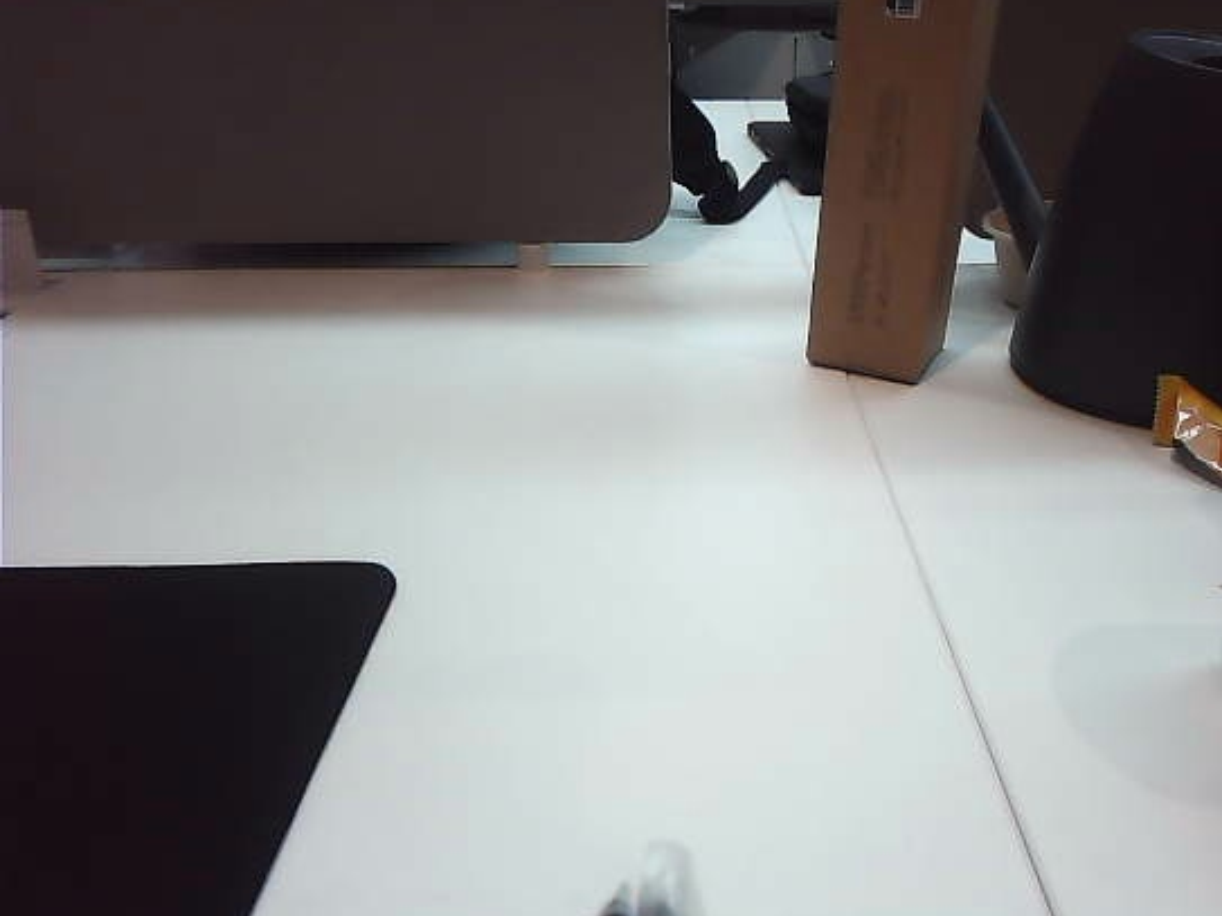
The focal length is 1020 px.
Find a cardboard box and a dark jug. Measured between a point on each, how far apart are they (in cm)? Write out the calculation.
Cardboard box: at (912, 66), depth ≈ 49.6 cm
Dark jug: at (1166, 271), depth ≈ 49.2 cm
Difference in the image plane ≈ 15.7 cm
Depth difference = 49.6 − 49.2 = 0.4 cm
Total distance = √(difference in the image plane² + depth difference²) = √(15.7² + 0.4²) = 15.7 cm
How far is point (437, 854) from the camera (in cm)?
28.3
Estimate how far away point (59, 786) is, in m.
0.30
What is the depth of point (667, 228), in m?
0.83
